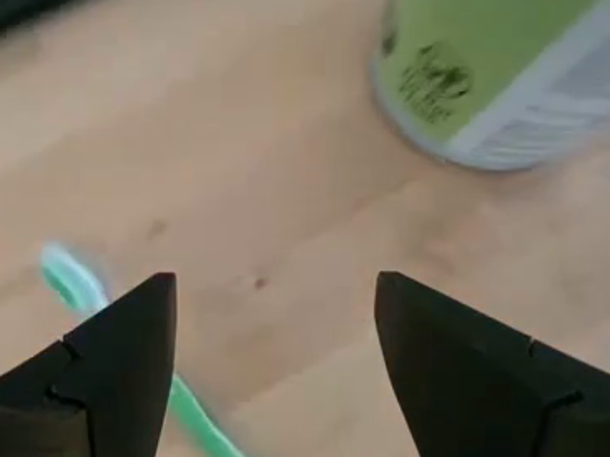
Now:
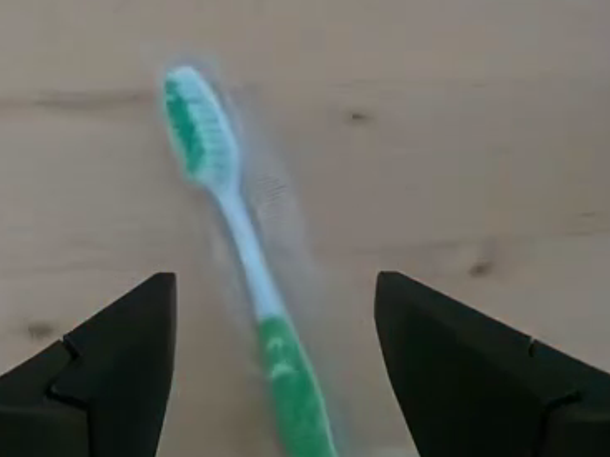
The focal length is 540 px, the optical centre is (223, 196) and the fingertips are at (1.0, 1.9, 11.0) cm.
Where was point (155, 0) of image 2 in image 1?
[16, 214]
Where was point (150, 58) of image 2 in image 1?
[27, 249]
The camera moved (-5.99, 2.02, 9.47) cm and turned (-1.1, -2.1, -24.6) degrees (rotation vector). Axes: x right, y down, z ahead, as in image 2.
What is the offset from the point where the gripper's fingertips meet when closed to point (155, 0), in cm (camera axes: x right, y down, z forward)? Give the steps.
Same point in image 1: (16, 214)
Lens distortion: small
With the camera's turn undone = (16, 214) rotated by (1.1, 2.1, 24.6) degrees = (51, 121)
Disparity in y = 121 - 0 = 121 px
Pixels from centre = 121 - 196 = -75 px
Depth = (focal length * move down - pixels from centre * move ahead) / disparity = (540 * 2.02 - (-75) * 9.47) / 121 = (1090.8 - (-710.25)) / 121 = 1801.05 / 121 = 14.9 cm
Right of the camera = (x - centre x) * depth / focal length = (155 - 223) * 14.9 / 540 = -1.9 cm
Down from the camera = (y - centre y) * depth / focal length = (0 - 196) * 14.9 / 540 = -5.4 cm
From the fingertips = (right, down, depth) - fingertips = (-1.9, -5.4, 14.9) - (1.0, 1.9, 11.0) = (-2.9, -7.3, 3.9) cm
Between the fingers? no
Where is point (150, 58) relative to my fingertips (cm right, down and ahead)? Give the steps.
Same point in image 1: (27, 249)
Lens distortion: small
With the camera's turn undone = (27, 249) rotated by (1.1, 2.1, 24.6) degrees = (47, 157)
Disparity in x = 47 - 150 = -103 px
Pixels from centre = 47 - 223 = -176 px
Depth = (focal length * move right - pixels from centre * move ahead) / disparity = (540 * (-5.99) - (-176) * 9.47) / (-103) = (-3234.6 - (-1666.72)) / (-103) = -1567.88 / (-103) = 15.2 cm
Right of the camera = (x - centre x) * depth / focal length = (150 - 223) * 15.2 / 540 = -2.1 cm
Down from the camera = (y - centre y) * depth / focal length = (58 - 196) * 15.2 / 540 = -3.9 cm
From the fingertips = (right, down, depth) - fingertips = (-2.1, -3.9, 15.2) - (1.0, 1.9, 11.0) = (-3.1, -5.8, 4.2) cm
Between the fingers? no
